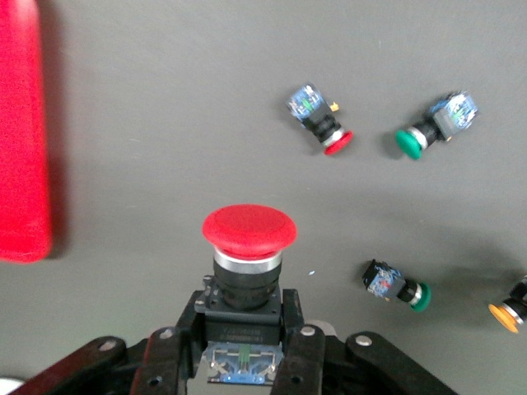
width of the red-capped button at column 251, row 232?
3.9 cm
